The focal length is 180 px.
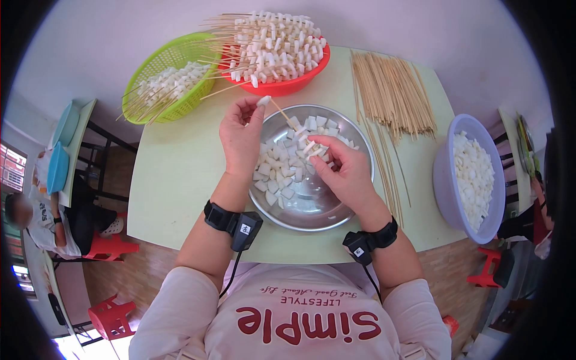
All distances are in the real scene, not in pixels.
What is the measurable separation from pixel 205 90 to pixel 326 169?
1.103ft

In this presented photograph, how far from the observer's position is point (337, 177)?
0.254 meters

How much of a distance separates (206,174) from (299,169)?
0.633 ft

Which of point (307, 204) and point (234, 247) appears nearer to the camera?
point (234, 247)

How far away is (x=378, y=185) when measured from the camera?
342mm

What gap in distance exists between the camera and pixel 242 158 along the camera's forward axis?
10.30 inches

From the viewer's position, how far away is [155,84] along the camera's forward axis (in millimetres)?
330

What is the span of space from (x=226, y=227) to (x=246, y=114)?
0.645 ft

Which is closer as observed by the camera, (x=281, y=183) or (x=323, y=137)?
(x=323, y=137)

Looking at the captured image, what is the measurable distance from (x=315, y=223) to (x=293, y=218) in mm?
41

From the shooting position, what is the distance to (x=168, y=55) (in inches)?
16.35

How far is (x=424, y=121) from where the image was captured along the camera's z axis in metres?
0.339

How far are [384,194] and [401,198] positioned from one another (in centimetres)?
4.8

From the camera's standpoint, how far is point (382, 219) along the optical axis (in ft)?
0.814

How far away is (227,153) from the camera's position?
0.274 metres

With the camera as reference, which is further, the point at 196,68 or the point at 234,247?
the point at 196,68

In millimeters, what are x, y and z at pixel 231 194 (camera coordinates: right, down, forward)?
(-71, 31, 274)

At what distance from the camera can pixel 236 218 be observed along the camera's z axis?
284mm

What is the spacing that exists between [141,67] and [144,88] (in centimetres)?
7.7

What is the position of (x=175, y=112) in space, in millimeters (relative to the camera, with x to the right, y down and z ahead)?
(-235, -142, 358)

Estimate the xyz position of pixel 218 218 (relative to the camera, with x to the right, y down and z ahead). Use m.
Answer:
(-0.092, 0.068, 0.270)
